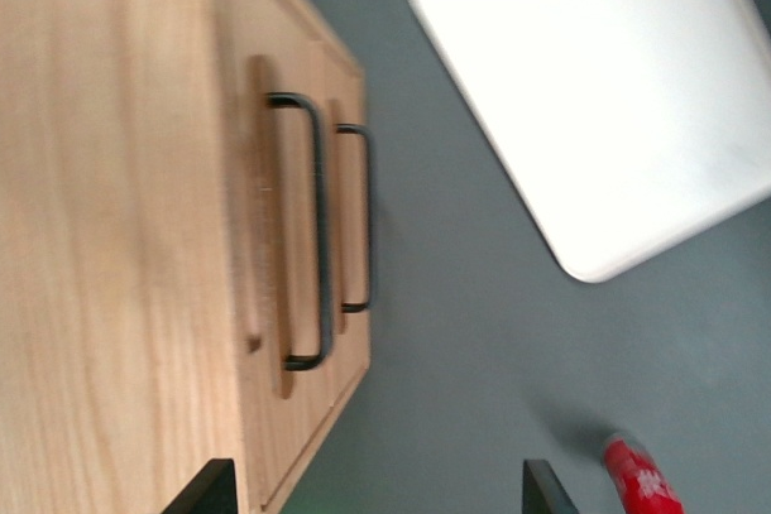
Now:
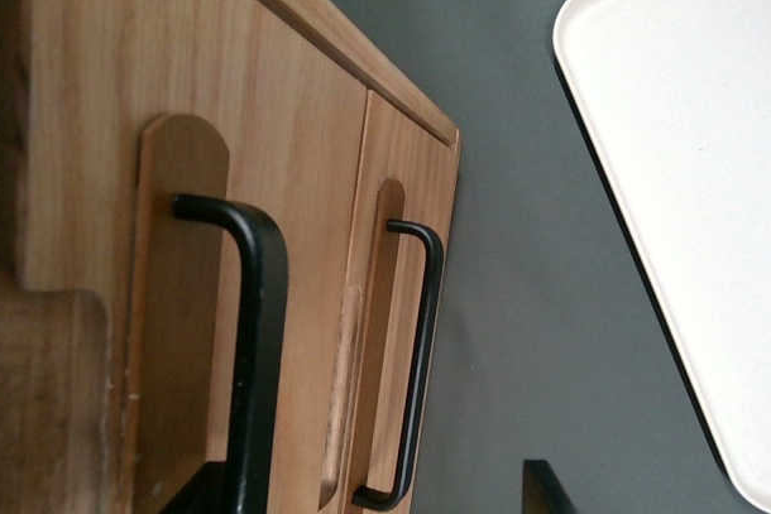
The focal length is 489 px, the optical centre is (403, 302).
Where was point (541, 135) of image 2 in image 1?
[413, 64]
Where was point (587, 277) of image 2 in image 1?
[459, 157]
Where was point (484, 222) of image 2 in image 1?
[385, 131]
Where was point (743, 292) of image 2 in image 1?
[552, 149]
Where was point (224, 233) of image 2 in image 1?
[275, 119]
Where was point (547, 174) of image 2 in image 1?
[422, 91]
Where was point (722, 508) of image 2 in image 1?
[561, 287]
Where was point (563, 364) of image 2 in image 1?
[454, 219]
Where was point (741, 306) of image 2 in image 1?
[552, 158]
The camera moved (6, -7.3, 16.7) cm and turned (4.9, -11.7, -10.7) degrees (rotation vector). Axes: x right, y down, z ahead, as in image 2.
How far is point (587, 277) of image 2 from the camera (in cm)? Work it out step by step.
Match in image 1: (459, 157)
Lens distortion: small
Corrected for the turn = (459, 157) rotated by (-4.9, 11.7, 10.7) degrees = (585, 218)
Parallax in y = 218 - 277 = -59 px
Pixels from centre = 218 - 302 = -84 px
Depth = (focal length * move down - pixels from centre * move ahead) / parallax = (489 * (-7.3) - (-84) * 16.7) / (-59) = (-3569.7 - (-1402.8)) / (-59) = -2166.9 / (-59) = 36.7 cm
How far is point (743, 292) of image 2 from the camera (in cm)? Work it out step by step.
Match in image 1: (552, 149)
Lens distortion: small
Corrected for the turn = (552, 149) rotated by (-4.9, 11.7, 10.7) degrees = (690, 224)
Parallax in y = 224 - 292 = -68 px
Pixels from centre = 224 - 302 = -78 px
Depth = (focal length * move down - pixels from centre * move ahead) / parallax = (489 * (-7.3) - (-78) * 16.7) / (-68) = (-3569.7 - (-1302.6)) / (-68) = -2267.1 / (-68) = 33.3 cm
